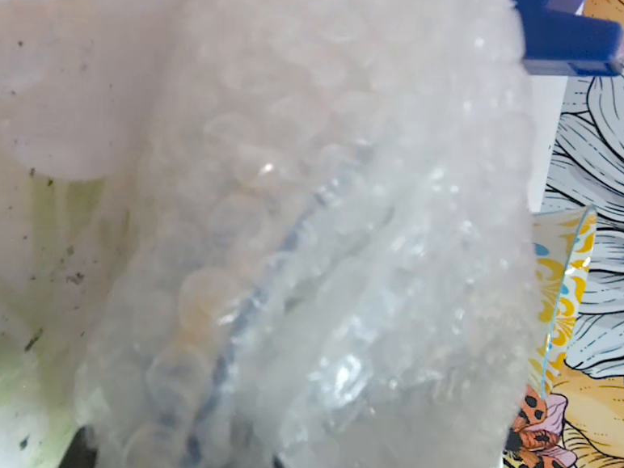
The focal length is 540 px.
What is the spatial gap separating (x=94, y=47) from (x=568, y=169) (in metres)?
0.629

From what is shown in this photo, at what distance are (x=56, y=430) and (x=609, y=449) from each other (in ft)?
2.256

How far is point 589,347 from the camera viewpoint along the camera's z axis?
677 mm

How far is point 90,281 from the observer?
0.372 ft

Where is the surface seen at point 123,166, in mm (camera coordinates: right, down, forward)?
(-41, -13, 111)

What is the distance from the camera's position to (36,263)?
100mm

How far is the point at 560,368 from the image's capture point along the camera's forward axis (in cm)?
69.3

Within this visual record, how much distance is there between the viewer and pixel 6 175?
3.50 inches

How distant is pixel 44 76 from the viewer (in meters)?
0.089

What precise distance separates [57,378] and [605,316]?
25.58 inches

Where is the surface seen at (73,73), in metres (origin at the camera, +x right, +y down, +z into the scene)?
(-0.045, -0.029, 0.094)

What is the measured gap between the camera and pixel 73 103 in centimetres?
9.6

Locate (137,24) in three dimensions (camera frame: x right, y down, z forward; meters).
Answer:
(-0.035, -0.040, 0.103)

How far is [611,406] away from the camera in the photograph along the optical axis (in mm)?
679

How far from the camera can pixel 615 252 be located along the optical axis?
648 mm
